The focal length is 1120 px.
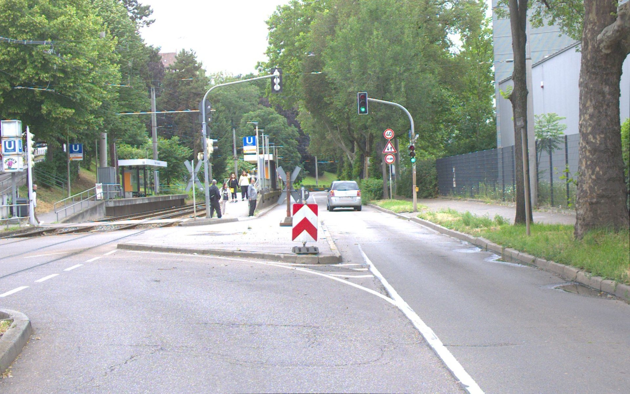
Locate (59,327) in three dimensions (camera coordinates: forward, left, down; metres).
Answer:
(11.91, 2.68, 1.41)

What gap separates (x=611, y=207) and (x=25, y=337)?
11.9 m

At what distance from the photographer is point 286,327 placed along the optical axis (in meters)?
11.9

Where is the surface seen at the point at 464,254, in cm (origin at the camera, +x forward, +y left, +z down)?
(2417, -326, 132)

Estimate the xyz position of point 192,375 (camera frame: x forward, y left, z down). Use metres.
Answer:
(8.88, 0.95, 1.43)

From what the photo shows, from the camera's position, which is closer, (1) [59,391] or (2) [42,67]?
(1) [59,391]

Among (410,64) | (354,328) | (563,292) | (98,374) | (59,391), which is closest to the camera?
(59,391)

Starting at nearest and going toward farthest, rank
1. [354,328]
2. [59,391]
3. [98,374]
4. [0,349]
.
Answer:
1. [59,391]
2. [98,374]
3. [0,349]
4. [354,328]

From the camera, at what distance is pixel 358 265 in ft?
69.4

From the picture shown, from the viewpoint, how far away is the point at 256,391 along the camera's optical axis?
817cm

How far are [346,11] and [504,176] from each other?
89.5 ft

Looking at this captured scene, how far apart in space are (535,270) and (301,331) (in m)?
9.38

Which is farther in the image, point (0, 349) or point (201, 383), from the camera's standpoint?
point (0, 349)

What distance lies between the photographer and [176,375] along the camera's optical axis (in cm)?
886

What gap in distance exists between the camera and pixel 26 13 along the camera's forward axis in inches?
2246

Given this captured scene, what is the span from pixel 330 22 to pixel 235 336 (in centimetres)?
6647

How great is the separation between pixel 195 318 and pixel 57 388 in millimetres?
4273

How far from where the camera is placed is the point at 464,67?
73.9 m

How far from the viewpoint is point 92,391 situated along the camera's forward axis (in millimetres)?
8185

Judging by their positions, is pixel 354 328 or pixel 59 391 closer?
pixel 59 391

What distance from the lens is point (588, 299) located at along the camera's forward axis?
50.4ft

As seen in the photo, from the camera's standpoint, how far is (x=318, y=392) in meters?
8.19

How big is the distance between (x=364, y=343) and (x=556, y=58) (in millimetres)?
56120
